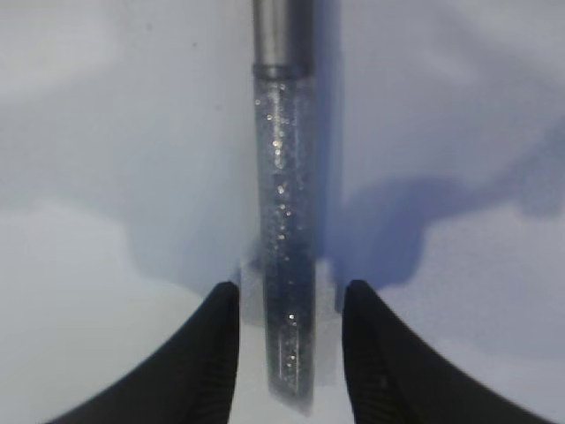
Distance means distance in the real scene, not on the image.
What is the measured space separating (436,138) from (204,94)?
57 mm

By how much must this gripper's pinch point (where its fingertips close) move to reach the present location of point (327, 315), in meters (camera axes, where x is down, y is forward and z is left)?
(0.003, 0.006, -0.011)

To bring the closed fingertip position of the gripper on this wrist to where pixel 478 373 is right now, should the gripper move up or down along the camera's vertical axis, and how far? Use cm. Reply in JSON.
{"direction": "down", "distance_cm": 2.1}

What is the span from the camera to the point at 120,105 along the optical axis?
106 mm

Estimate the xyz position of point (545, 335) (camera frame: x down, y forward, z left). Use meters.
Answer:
(0.040, 0.126, -0.075)

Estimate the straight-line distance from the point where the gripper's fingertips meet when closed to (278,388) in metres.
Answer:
0.024

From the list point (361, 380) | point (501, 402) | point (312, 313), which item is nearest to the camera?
point (501, 402)

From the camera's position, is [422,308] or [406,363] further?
[422,308]

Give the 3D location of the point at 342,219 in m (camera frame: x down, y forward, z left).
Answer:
(0.006, 0.115, -0.016)

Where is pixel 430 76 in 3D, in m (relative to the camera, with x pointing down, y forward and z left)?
(-0.028, 0.101, -0.034)

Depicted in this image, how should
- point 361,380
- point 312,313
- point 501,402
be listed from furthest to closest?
point 312,313 > point 361,380 > point 501,402

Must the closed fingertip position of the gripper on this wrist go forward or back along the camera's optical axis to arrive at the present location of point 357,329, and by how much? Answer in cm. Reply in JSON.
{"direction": "back", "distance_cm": 2.1}

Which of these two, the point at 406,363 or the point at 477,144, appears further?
the point at 477,144

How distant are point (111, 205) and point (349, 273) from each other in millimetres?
67

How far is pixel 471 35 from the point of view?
9.7cm

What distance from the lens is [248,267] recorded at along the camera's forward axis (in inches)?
4.75

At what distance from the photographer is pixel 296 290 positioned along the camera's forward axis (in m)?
0.113

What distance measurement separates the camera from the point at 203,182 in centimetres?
11.2

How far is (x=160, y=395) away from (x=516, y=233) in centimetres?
9.5

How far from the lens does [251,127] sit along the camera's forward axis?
106 mm

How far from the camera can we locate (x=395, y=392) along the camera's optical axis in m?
0.071

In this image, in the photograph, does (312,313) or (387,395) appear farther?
(312,313)

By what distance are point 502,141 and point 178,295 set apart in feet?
0.311

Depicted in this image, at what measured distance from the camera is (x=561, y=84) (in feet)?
0.329

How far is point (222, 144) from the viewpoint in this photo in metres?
0.108

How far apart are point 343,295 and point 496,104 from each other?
0.207 ft
